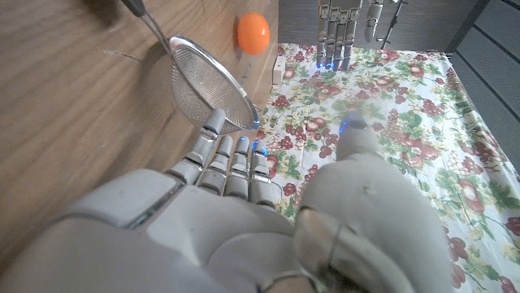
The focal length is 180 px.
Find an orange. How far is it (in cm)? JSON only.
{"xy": [253, 27], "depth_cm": 38.0}
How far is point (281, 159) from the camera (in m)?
0.656
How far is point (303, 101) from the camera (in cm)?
82.9
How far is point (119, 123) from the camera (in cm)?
16.7
